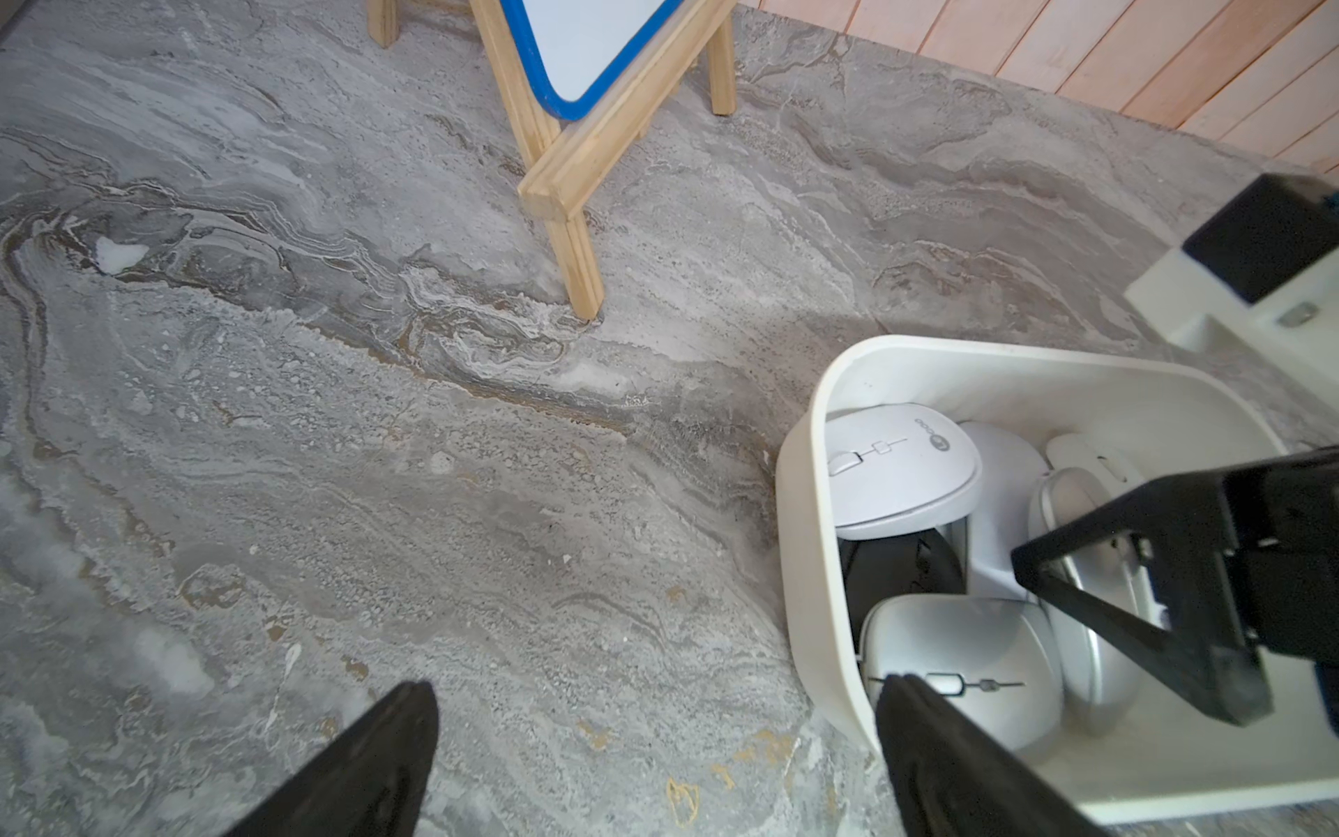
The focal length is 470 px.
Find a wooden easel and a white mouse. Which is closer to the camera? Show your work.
Wooden easel: at (569, 155), depth: about 17.3 cm
White mouse: at (904, 460), depth: about 20.4 cm
Depths: 17.3 < 20.4
Answer: wooden easel
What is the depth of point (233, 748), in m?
0.167
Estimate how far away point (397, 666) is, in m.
0.184
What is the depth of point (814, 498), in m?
0.173
